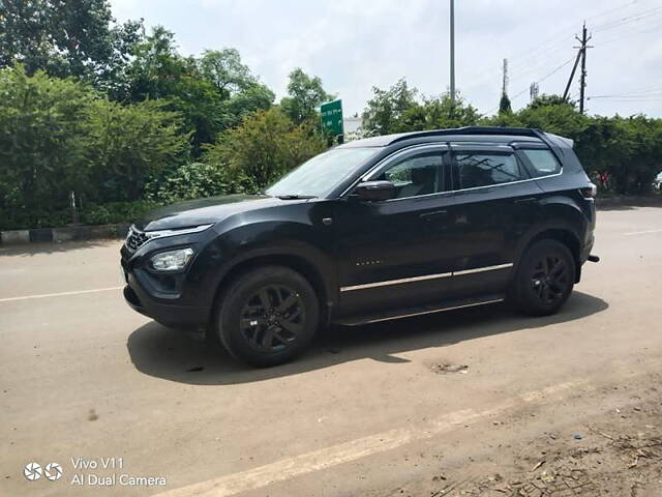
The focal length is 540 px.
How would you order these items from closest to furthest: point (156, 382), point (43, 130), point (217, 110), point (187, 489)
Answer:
point (187, 489), point (156, 382), point (43, 130), point (217, 110)

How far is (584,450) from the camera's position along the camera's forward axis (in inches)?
119

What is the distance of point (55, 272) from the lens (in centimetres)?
836

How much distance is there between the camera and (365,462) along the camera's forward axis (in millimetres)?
2922

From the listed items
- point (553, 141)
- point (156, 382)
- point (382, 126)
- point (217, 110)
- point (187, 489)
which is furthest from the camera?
point (217, 110)

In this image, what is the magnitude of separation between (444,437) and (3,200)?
490 inches

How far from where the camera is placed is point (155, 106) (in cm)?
1480

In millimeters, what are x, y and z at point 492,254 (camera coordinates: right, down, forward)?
(1551, 55, 5148)

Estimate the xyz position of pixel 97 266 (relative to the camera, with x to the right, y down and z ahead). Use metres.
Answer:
(-3.84, 0.30, 8.85)

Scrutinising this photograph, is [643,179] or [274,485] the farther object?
[643,179]

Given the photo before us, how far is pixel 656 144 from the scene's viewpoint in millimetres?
22047

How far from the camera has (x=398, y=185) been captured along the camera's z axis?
4762mm

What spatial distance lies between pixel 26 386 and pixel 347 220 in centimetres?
274

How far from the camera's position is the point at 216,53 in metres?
49.7

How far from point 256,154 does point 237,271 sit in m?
12.2

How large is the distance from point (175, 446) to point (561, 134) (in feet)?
66.2

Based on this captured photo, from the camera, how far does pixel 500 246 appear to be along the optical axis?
17.0 ft

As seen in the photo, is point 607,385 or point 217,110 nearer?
point 607,385

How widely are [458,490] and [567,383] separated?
5.48ft

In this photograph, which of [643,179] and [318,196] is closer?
[318,196]

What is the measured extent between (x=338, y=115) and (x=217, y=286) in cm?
1183

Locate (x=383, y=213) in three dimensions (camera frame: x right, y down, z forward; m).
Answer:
(0.45, -0.30, 4.59)

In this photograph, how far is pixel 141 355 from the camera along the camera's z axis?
4551 mm
